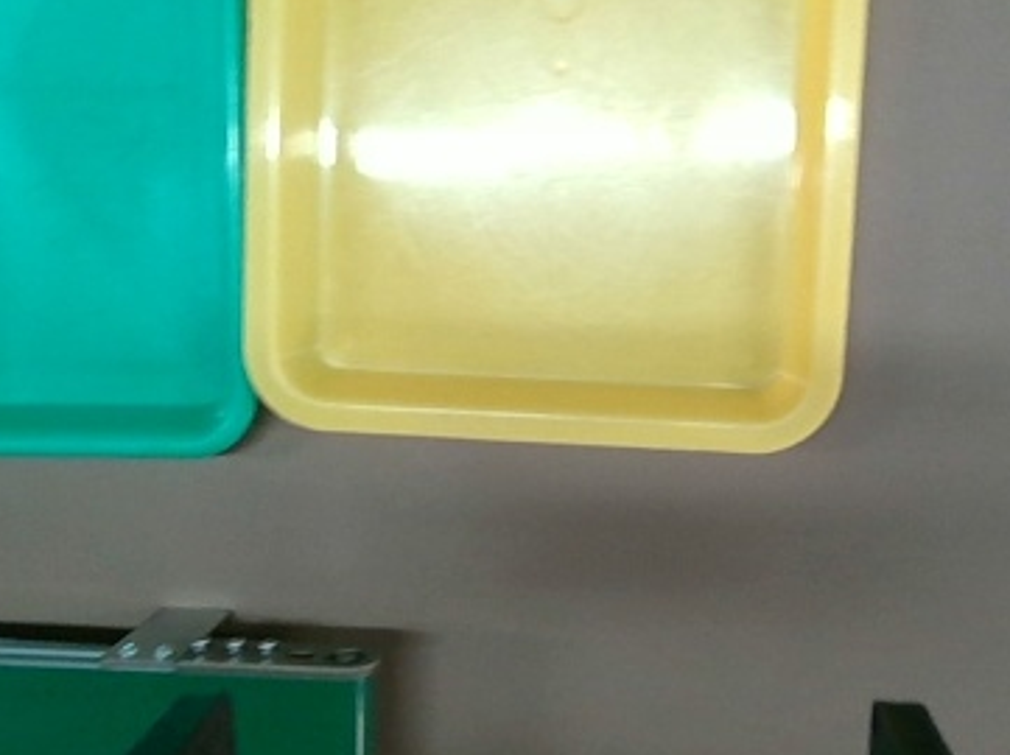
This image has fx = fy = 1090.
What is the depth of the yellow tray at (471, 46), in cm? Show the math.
Actual span ≈ 26.4 cm
Opposite edges: (249, 38), (861, 62)
Apparent span = √((861 − 249)² + (62 − 38)²) = 612 px
Depth = focal length × actual span / apparent span = 1090 × 26.4 / 612 = 47.0 cm
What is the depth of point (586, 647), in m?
0.517
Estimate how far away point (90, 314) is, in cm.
50.4
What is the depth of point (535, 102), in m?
0.493
